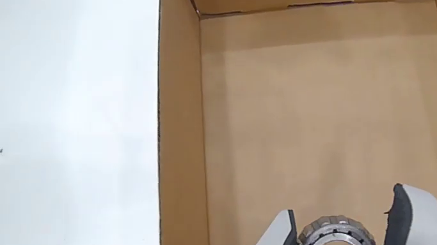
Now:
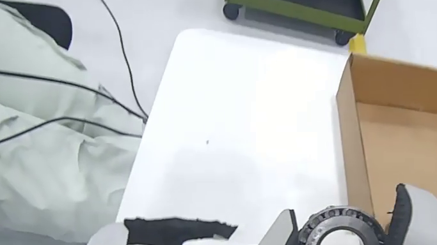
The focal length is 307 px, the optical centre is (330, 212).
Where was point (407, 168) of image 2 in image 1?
[319, 121]
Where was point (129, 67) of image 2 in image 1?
hidden
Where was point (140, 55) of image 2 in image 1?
hidden
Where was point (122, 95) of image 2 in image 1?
hidden
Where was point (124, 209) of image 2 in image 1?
out of view
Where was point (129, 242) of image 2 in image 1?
out of view
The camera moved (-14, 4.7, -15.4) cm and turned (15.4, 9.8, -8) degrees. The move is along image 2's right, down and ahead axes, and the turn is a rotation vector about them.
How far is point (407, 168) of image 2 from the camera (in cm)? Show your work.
Match in image 1: (319, 121)
Lens distortion: small
Corrected for the turn = (319, 121) rotated by (-15.4, -9.8, 8) degrees = (274, 201)
Parallax in x = 274 − 407 = -133 px
Pixels from centre = 274 − 330 = -56 px
Depth = (focal length × move right − pixels from centre × move ahead) / parallax = (307 × (-14) − (-56) × (-15.4)) / (-133) = (-4298 − 862.4) / (-133) = -5160.4 / (-133) = 38.8 cm
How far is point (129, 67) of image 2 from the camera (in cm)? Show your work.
Match in image 1: hidden, so can't triangulate
Depth by eye ≈ 105.8 cm
